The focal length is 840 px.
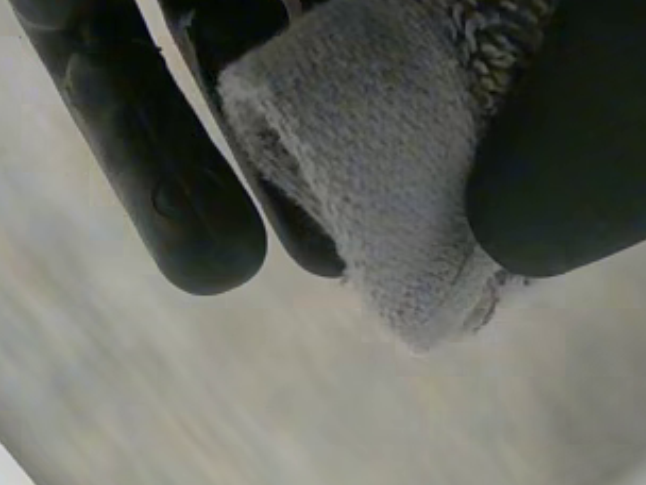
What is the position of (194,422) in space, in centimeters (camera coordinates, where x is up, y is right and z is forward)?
(-12.7, -8.9, 59.6)

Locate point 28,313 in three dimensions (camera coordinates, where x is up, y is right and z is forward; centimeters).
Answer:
(-5.0, -20.0, 60.1)

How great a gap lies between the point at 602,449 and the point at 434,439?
0.122 metres

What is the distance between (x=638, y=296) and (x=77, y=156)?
402 millimetres

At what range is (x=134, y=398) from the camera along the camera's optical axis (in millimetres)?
598

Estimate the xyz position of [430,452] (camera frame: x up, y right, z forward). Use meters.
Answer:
(-0.150, 0.077, 0.585)

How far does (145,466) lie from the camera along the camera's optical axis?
599 mm

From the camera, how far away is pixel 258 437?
1.947 feet

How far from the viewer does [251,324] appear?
1.939 feet

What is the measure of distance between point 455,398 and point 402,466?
62mm

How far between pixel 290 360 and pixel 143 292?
0.111m

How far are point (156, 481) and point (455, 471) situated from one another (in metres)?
0.212

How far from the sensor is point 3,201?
599 mm

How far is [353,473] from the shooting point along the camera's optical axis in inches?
23.22

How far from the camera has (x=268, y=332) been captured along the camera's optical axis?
59.0 cm

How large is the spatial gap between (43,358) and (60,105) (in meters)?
0.174

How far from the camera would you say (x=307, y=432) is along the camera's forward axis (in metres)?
0.591

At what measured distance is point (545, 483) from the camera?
0.580 meters
